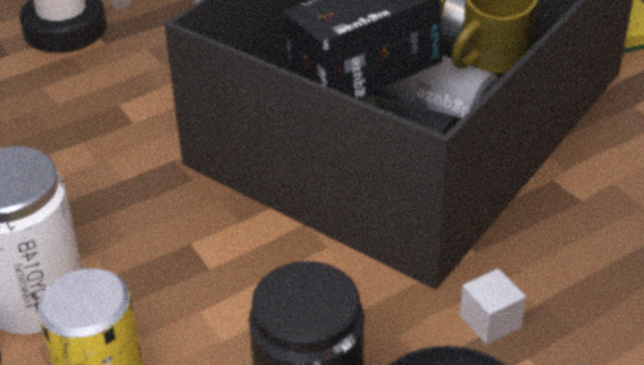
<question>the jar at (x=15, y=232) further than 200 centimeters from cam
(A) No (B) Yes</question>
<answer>A</answer>
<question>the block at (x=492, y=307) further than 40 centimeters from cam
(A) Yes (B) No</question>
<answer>A</answer>
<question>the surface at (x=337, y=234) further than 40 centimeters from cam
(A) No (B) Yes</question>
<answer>B</answer>
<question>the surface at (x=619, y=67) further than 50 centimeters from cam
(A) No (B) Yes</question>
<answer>B</answer>
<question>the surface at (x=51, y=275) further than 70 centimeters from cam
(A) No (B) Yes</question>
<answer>B</answer>
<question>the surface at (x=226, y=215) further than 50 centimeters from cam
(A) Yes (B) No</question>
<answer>A</answer>
